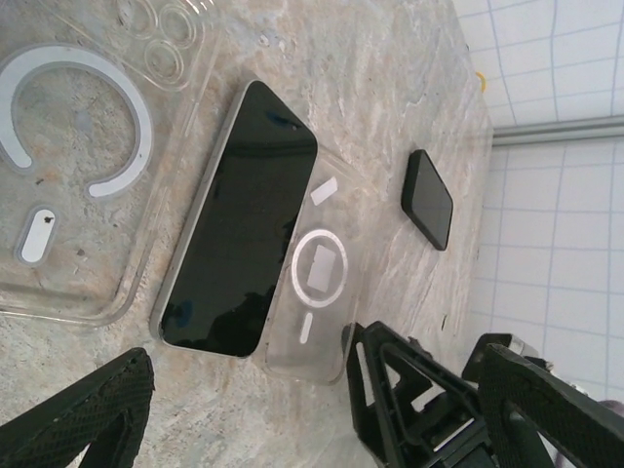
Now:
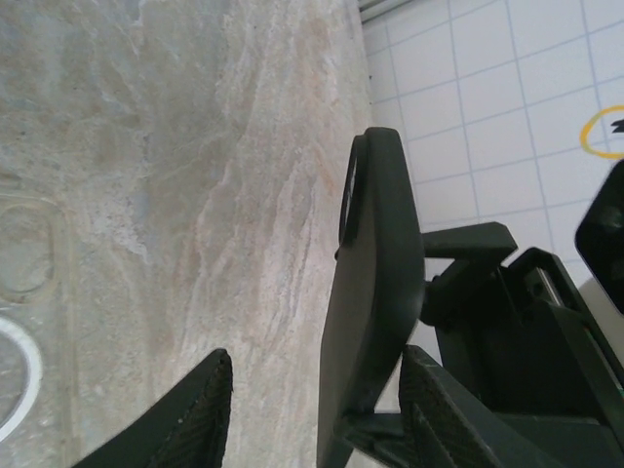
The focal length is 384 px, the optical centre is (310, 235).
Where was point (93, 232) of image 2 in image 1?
[361, 219]
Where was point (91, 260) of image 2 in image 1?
[356, 234]
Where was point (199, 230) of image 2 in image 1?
[392, 244]
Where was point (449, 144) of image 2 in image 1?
[535, 259]
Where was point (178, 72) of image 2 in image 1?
[409, 147]
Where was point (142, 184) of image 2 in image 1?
[382, 204]
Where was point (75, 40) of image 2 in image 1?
[383, 116]
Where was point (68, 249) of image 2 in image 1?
[353, 223]
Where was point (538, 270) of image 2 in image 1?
moved
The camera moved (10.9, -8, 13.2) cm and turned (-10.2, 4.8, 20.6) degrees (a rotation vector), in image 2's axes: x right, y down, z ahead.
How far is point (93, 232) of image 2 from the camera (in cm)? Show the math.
Match in image 1: (361, 219)
Lens distortion: small
Corrected for the turn = (361, 219) rotated by (10.2, -4.8, -20.6) degrees = (309, 139)
Shift in x = 309 - 93 = 216 px
Pixels from centre = 309 - 310 = -1 px
Depth = (focal length · move right - pixels from centre · move ahead) / shift = (384 · 10.9 - (-1) · 13.2) / 216 = (4185.6 - (-13.2)) / 216 = 4198.8 / 216 = 19.4 cm
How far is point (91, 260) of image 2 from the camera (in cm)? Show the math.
Match in image 1: (356, 234)
Lens distortion: small
Corrected for the turn = (356, 234) rotated by (10.2, -4.8, -20.6) degrees = (309, 156)
Shift in x = 309 - 91 = 218 px
Pixels from centre = 309 - 310 = -1 px
Depth = (focal length · move right - pixels from centre · move ahead) / shift = (384 · 10.9 - (-1) · 13.2) / 218 = (4185.6 - (-13.2)) / 218 = 4198.8 / 218 = 19.3 cm
